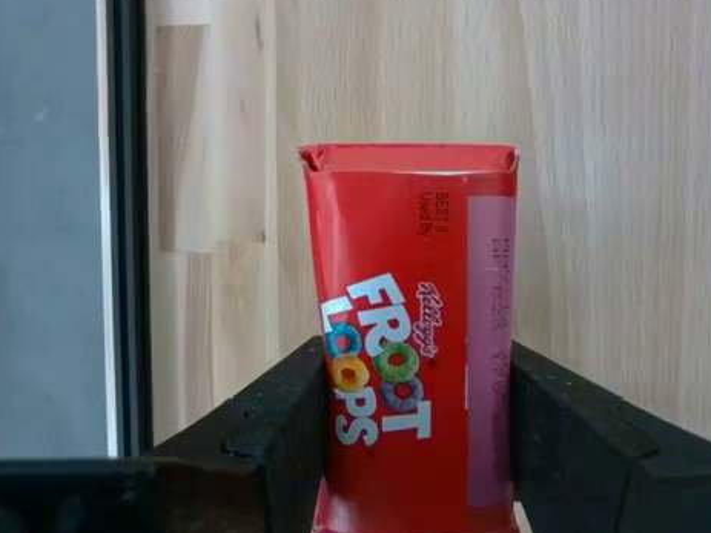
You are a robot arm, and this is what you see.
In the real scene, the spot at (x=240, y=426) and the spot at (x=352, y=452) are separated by 3.0 cm, point to point.
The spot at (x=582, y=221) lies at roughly 19.8 cm from the camera.
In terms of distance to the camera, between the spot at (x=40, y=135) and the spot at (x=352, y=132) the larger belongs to the spot at (x=40, y=135).
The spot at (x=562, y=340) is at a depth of 20.3 cm.
